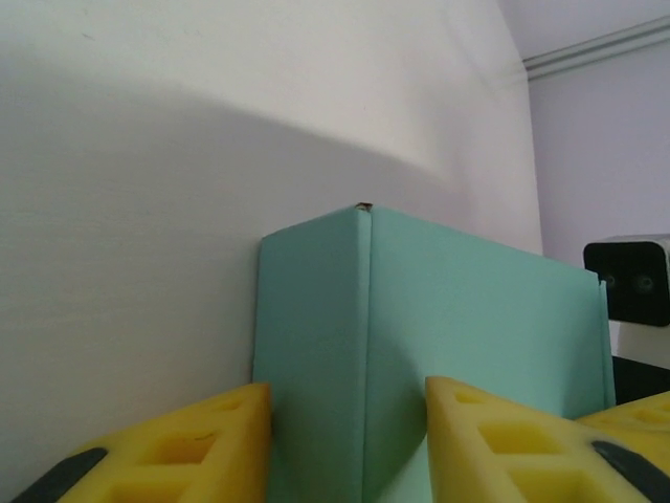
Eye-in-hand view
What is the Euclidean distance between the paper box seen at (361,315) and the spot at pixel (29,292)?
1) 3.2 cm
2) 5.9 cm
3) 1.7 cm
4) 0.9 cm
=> 2
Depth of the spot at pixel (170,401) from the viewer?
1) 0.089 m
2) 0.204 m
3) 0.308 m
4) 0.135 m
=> 1
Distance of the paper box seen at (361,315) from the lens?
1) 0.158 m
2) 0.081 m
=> 2
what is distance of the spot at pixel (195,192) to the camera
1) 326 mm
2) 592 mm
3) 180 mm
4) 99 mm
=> 4
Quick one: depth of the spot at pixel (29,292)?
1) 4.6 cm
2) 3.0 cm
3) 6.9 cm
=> 3
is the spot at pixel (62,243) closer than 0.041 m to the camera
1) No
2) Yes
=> 1
